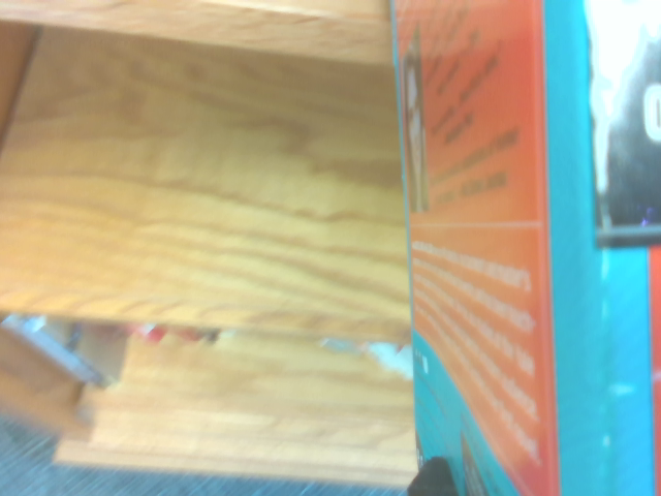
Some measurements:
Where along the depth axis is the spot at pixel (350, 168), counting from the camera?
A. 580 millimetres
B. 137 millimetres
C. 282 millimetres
A
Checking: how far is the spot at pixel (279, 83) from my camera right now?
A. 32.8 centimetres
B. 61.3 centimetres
B
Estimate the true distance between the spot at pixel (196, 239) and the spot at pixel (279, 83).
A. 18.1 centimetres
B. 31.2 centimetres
A
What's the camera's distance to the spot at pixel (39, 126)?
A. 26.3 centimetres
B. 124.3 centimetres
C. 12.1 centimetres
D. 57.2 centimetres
D
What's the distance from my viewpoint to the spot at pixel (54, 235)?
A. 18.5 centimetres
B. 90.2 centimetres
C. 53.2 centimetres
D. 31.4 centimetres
C
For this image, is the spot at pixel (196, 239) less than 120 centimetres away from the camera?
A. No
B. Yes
B
